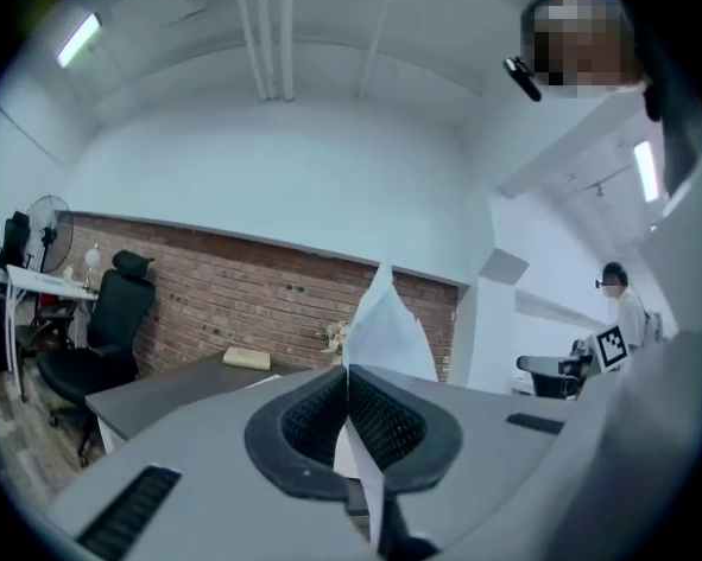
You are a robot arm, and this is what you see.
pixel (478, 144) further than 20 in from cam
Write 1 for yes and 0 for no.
1
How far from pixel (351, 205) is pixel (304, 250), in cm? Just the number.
39.7
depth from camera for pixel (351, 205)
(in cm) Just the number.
104.2
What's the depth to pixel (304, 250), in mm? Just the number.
1083
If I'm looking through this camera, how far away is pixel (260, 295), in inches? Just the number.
39.1
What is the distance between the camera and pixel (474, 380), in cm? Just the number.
89.7
